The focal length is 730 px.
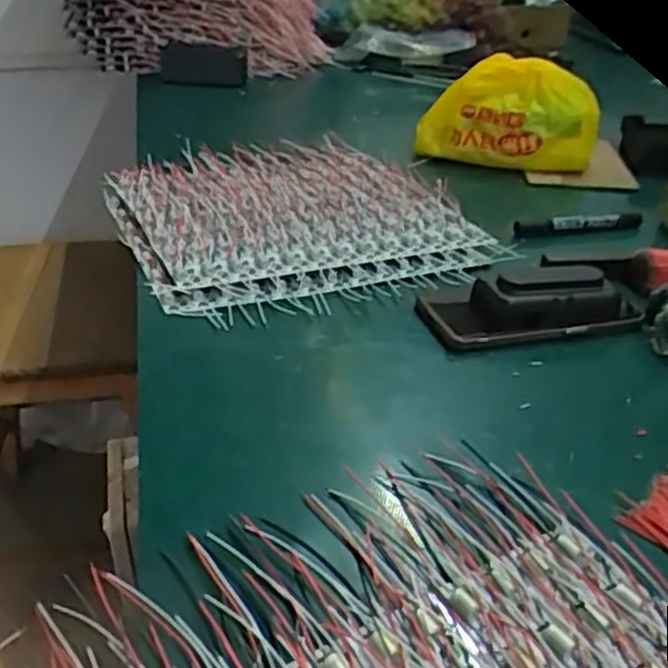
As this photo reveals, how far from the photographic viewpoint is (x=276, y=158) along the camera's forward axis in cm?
79.7

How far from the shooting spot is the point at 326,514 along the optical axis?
1.219 ft

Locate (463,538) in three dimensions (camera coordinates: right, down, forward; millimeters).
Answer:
(64, 101, 363)

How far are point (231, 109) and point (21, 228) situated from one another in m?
0.541

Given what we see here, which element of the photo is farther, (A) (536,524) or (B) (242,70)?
(B) (242,70)

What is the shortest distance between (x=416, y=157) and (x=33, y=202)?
2.749ft

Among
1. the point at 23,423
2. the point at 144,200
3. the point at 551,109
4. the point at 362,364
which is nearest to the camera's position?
the point at 362,364

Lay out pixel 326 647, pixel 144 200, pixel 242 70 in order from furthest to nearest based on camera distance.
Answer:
1. pixel 242 70
2. pixel 144 200
3. pixel 326 647

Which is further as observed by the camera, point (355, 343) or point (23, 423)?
point (23, 423)

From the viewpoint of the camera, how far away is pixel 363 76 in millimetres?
1205

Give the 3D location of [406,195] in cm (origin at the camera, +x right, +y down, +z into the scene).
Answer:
(7.1, -13.5, 71.3)

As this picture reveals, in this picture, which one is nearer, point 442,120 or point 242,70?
point 442,120

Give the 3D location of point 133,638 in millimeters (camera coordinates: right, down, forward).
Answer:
(-83, 126, 303)

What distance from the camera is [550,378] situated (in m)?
0.509

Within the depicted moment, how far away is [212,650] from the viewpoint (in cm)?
30.2

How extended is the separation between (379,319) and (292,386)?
0.120 m

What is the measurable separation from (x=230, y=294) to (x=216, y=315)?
0.088 ft

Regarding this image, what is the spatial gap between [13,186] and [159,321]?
100.7 cm

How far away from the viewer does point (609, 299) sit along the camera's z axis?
1.815 ft

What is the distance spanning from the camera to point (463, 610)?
12.73 inches

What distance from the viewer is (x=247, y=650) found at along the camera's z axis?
30.1 centimetres

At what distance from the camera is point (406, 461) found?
41.4cm

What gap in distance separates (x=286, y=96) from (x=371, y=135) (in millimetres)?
240
